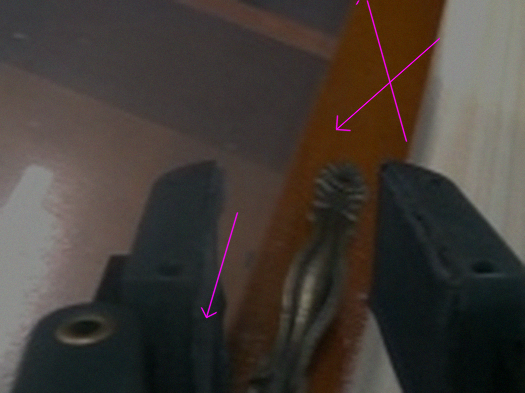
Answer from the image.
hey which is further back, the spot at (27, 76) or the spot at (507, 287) spot at (27, 76)
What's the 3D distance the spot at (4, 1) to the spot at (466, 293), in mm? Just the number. 152
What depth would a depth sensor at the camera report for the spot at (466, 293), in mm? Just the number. 75
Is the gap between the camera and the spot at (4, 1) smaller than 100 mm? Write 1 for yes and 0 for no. 0
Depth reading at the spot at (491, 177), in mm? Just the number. 226
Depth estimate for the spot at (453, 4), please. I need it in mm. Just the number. 267
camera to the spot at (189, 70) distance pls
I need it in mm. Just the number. 177
